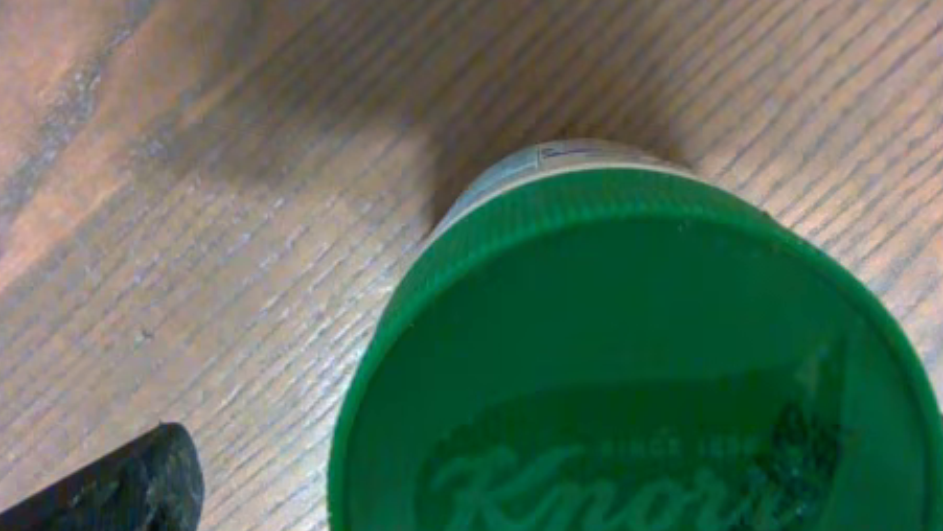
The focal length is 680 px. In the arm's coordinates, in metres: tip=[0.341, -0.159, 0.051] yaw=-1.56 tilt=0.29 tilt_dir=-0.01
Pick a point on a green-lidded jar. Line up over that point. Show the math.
Green-lidded jar: pixel (640, 429)
Spot straight below the gripper: (527, 478)
Error right in the picture: about 0.012 m
Error up in the picture: about 0.016 m
Picture right, in the arm's axes = (cos(yaw), sin(yaw)) = (cos(-1.56), sin(-1.56)) = (0.011, -1.000)
Picture up, in the arm's axes = (-sin(yaw), cos(yaw)) = (1.000, 0.011)
Move = error right * picture right + error up * picture up = 0.012 * (0.011, -1.000) + 0.016 * (1.000, 0.011) = (0.016, -0.012) m
Goal = tip + move = (0.341, -0.159) + (0.016, -0.012) = (0.357, -0.171) m
Length of the move = sqrt(0.016^2 + (-0.012)^2) = 0.02000 m
Already lined up (within 0.02 m)? 0.02000 >= 0.02, so no
